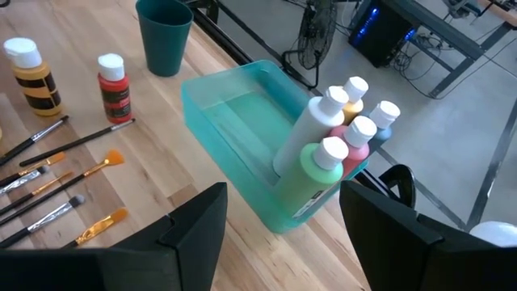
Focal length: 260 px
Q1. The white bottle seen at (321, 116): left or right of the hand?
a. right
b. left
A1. a. right

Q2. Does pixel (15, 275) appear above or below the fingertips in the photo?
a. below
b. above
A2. a. below

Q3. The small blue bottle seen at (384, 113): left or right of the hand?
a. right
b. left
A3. a. right

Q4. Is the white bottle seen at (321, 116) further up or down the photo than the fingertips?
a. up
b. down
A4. a. up

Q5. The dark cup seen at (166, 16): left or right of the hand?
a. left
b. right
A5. a. left

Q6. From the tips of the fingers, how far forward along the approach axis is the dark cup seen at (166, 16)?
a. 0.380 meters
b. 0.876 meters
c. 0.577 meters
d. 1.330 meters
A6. a. 0.380 meters

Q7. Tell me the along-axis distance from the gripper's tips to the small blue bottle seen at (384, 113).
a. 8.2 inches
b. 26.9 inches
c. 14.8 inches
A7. a. 8.2 inches

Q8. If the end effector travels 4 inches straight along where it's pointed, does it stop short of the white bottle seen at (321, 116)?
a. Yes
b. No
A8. a. Yes

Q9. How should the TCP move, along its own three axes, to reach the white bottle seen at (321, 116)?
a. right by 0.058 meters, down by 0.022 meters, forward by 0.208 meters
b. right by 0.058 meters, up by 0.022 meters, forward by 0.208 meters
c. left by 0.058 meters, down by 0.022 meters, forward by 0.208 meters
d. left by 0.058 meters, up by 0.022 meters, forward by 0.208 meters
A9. a. right by 0.058 meters, down by 0.022 meters, forward by 0.208 meters

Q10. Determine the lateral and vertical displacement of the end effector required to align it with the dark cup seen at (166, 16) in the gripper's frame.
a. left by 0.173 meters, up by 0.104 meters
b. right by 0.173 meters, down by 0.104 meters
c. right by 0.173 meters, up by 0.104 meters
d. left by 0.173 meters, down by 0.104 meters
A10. a. left by 0.173 meters, up by 0.104 meters

